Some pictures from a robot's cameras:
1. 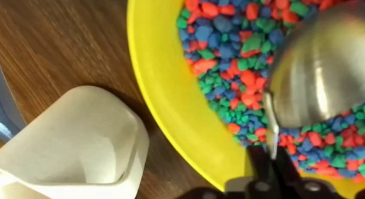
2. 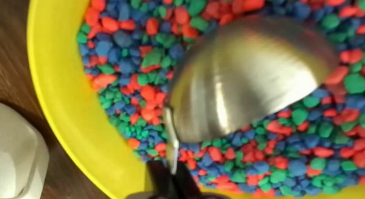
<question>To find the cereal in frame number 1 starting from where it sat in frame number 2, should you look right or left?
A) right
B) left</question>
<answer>A</answer>
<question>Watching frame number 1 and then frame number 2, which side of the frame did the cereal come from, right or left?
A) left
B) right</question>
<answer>B</answer>
